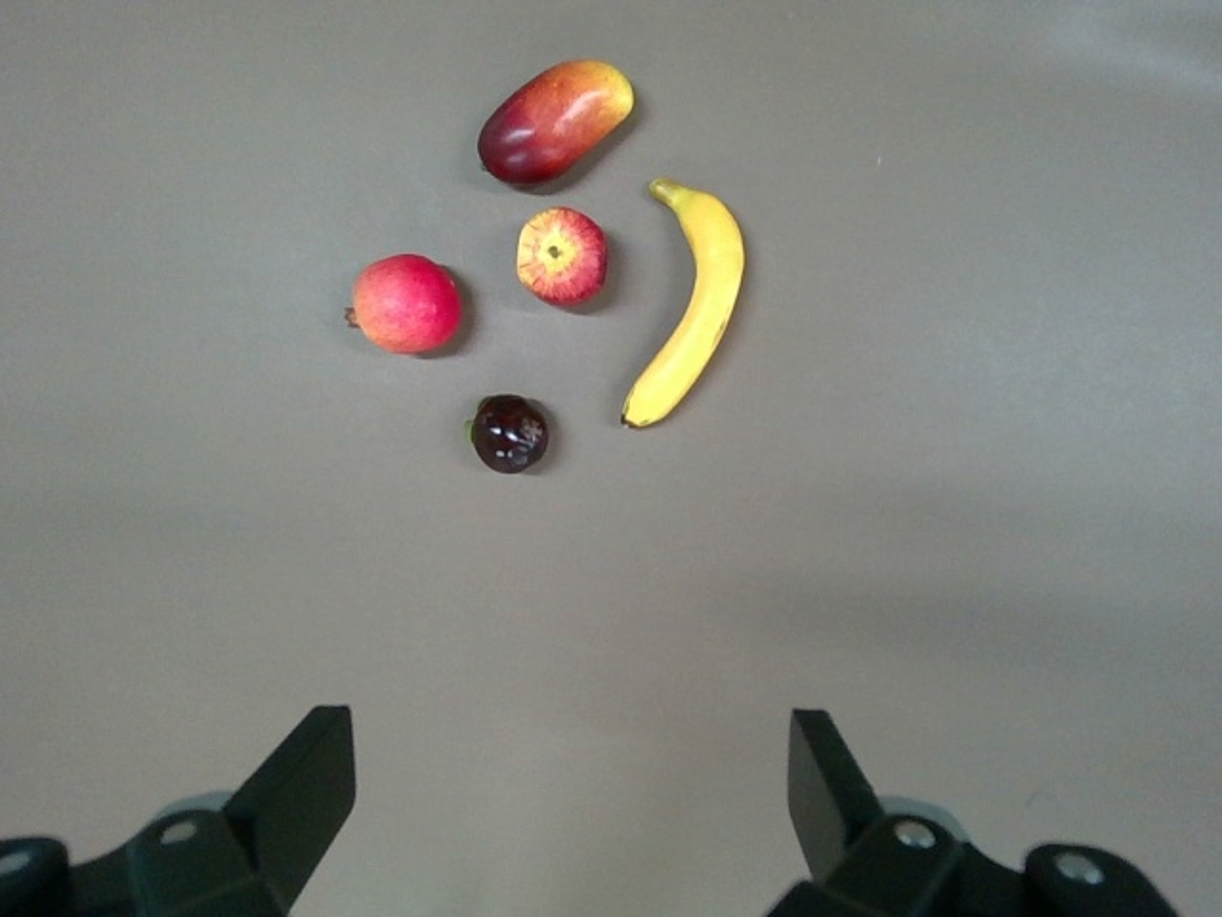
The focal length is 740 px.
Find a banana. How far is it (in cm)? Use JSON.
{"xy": [711, 228], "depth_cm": 54.6}
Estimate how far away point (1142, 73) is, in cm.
54.1
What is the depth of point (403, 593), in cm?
63.5
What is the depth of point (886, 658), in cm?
60.3
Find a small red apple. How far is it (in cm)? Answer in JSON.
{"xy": [562, 243], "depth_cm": 52.8}
